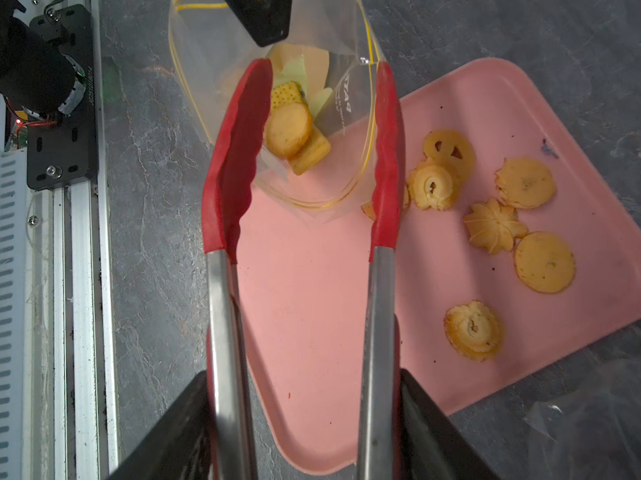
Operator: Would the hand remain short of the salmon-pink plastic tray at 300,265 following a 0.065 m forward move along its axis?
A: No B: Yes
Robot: B
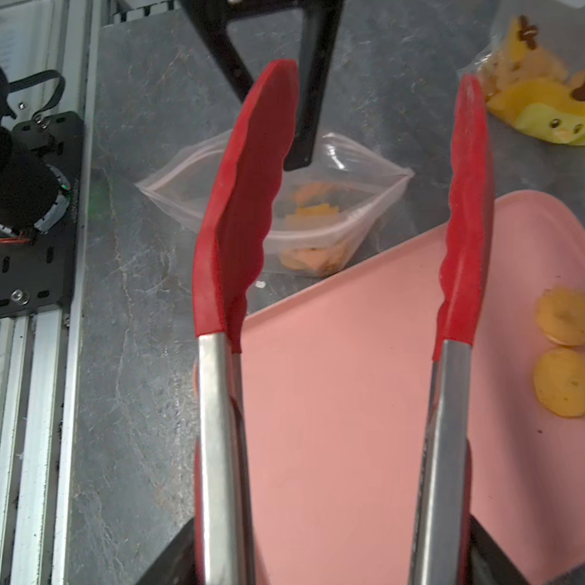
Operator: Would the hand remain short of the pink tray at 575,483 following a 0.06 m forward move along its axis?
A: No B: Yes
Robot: B
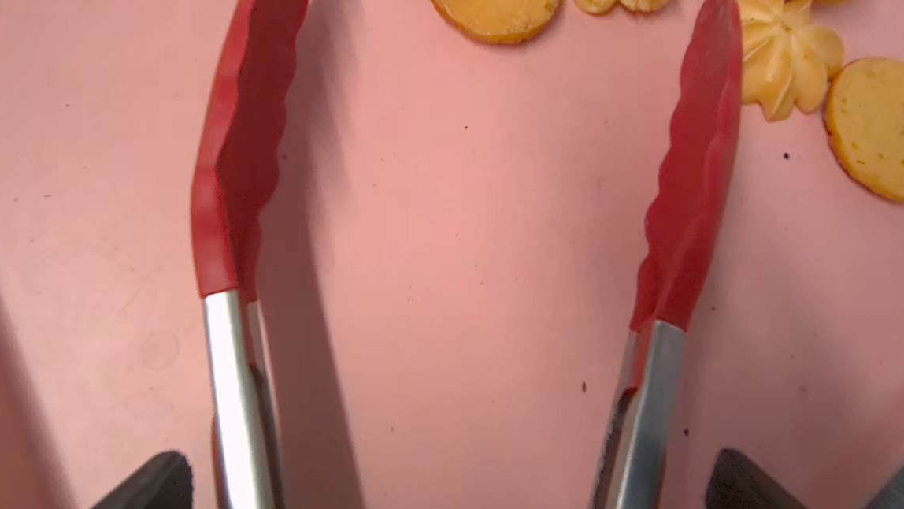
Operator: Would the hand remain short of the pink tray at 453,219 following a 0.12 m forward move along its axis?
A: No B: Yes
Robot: A
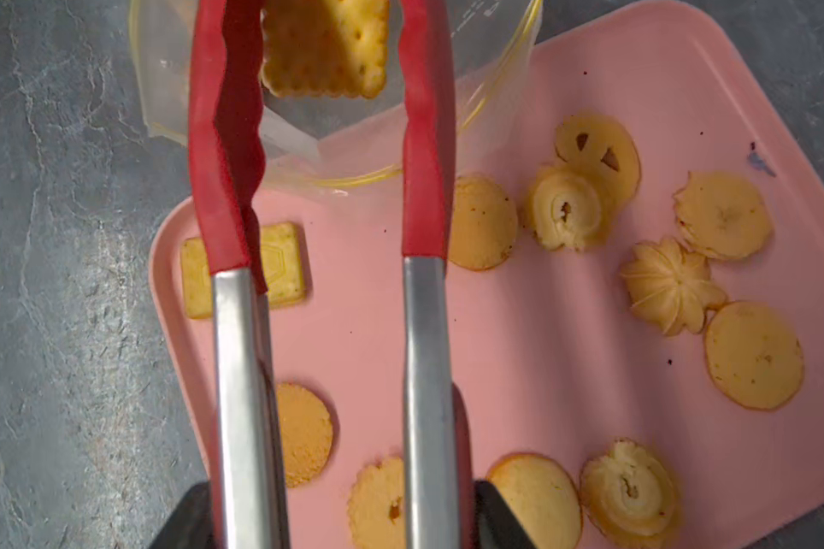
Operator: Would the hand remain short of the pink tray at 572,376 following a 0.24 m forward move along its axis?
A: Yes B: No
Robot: B
